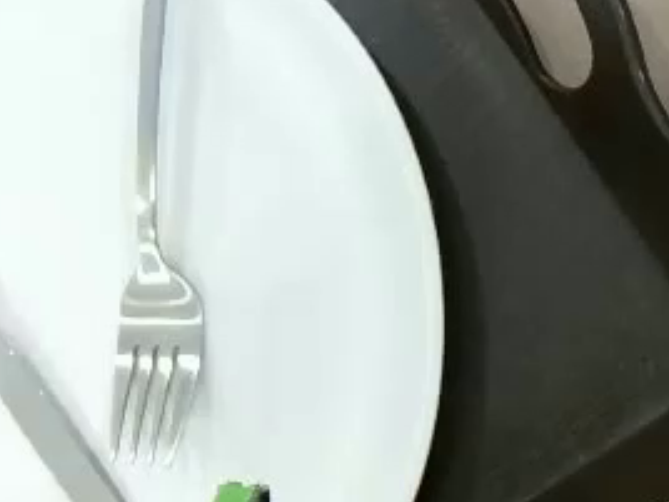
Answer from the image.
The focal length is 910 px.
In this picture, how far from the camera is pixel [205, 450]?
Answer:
24.6 cm.
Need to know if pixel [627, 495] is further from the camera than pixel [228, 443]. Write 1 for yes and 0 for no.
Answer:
0
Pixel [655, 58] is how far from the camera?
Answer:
23.2 cm.
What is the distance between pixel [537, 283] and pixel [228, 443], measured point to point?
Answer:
9.4 cm.
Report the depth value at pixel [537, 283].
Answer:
23.6 cm.
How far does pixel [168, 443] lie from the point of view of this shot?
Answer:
25.1 cm.
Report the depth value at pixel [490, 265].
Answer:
24.0 cm.
